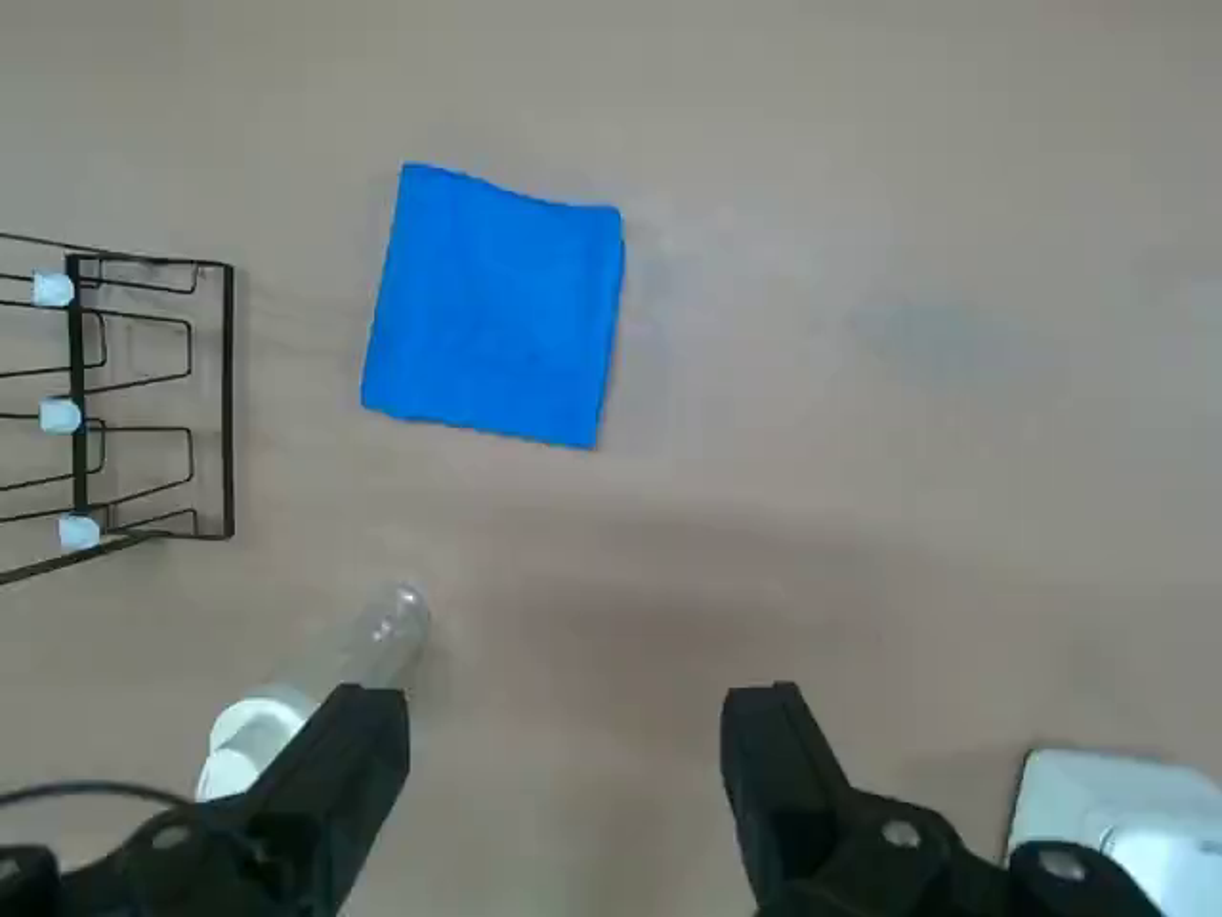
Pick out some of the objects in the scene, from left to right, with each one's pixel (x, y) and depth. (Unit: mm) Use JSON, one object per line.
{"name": "black wire rack", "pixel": [102, 289], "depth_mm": 600}
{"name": "blue cloth", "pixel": [497, 310], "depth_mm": 561}
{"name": "white plastic container", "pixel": [1159, 822], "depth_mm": 504}

